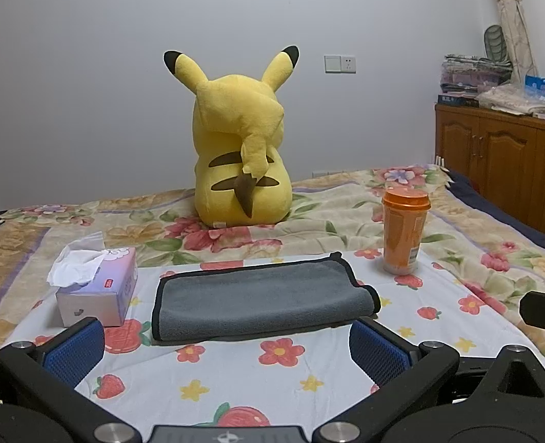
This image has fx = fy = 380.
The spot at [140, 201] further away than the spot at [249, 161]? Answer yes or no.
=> yes
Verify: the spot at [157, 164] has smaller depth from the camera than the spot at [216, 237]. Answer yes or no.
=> no
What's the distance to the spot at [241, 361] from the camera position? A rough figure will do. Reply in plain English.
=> About 417 mm from the camera.
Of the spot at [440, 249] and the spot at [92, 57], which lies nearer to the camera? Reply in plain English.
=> The spot at [440, 249], I think.
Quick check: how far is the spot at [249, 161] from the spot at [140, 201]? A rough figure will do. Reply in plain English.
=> roughly 439 mm
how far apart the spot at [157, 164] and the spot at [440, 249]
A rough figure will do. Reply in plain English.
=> Just about 1437 mm.
